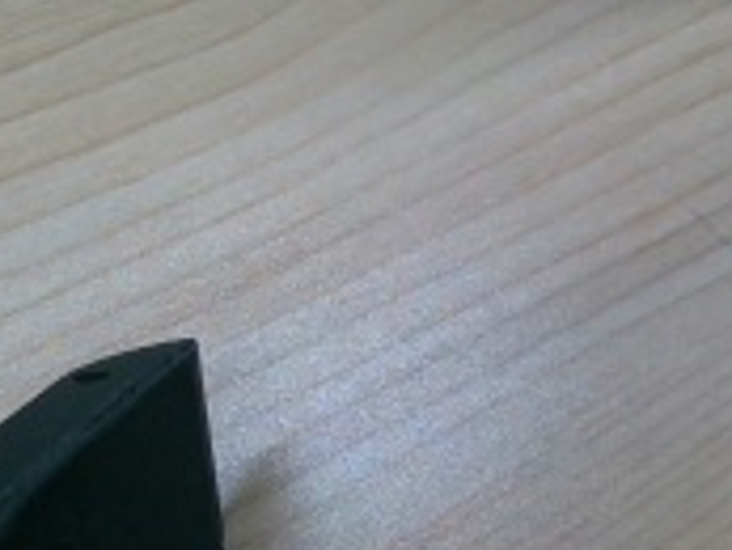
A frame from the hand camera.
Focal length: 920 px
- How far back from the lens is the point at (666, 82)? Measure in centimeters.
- 12.3cm
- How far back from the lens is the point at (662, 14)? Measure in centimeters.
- 12.9cm
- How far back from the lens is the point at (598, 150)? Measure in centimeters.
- 11.9cm
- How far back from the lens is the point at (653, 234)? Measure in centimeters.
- 11.2cm
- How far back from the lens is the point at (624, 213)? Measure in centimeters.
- 11.4cm
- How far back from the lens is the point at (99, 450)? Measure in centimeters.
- 7.4cm
